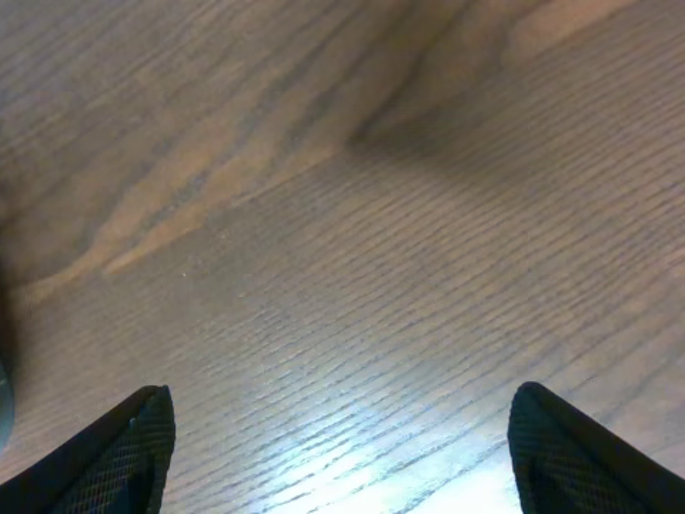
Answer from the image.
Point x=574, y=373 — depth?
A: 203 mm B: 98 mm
A
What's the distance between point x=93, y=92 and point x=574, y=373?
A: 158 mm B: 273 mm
B
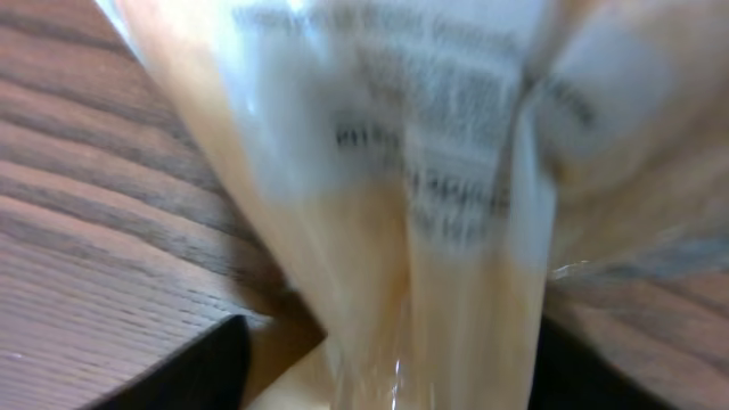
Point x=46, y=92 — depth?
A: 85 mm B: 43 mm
A
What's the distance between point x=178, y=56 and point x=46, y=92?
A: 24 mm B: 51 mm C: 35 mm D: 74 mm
C
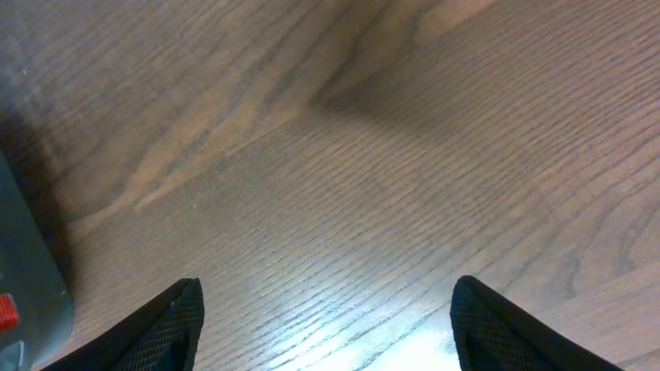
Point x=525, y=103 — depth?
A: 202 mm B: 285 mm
A
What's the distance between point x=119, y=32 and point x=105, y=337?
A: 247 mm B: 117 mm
A
